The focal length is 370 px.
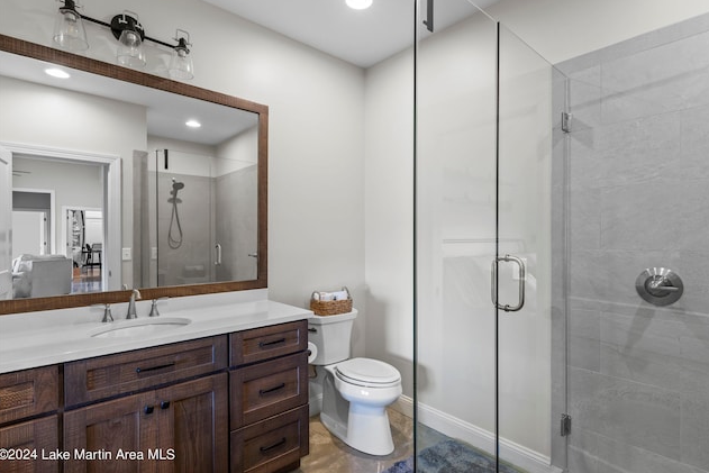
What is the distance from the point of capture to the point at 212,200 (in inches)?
85.4

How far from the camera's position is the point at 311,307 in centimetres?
252

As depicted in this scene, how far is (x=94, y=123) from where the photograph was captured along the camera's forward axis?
177cm

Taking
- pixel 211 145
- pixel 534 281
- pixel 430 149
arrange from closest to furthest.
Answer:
pixel 430 149, pixel 534 281, pixel 211 145

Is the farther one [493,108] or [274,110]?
[274,110]

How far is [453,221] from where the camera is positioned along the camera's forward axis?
1.38m

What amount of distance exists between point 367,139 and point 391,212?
2.09 ft

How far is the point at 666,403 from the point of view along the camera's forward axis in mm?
1412

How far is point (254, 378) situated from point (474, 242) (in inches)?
45.9

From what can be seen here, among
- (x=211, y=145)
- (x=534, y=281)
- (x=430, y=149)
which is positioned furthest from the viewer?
(x=211, y=145)

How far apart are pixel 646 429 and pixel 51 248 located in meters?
2.62

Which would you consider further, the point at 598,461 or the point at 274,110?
the point at 274,110

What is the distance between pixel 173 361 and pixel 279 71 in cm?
187

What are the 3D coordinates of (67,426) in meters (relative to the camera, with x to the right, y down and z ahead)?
(-0.97, 0.65, 1.27)

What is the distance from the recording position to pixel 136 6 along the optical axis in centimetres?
189

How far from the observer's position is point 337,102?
278cm

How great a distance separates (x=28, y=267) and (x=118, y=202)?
45cm

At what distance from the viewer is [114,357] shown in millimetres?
1354

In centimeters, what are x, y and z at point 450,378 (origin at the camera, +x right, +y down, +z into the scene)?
(36, 53, 139)

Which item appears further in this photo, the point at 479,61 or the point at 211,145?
the point at 211,145

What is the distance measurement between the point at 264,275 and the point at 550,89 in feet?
6.10

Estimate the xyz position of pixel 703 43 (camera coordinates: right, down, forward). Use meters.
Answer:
(1.25, -0.69, 1.33)

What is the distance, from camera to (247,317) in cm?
182
